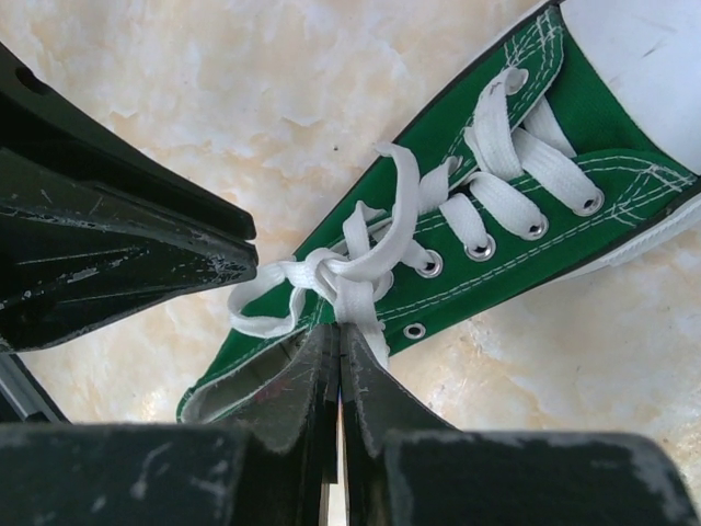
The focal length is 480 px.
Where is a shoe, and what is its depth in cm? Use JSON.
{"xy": [632, 101], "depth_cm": 13.6}
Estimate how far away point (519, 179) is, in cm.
14.5
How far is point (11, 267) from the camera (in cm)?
13.6
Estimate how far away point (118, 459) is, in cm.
3.2
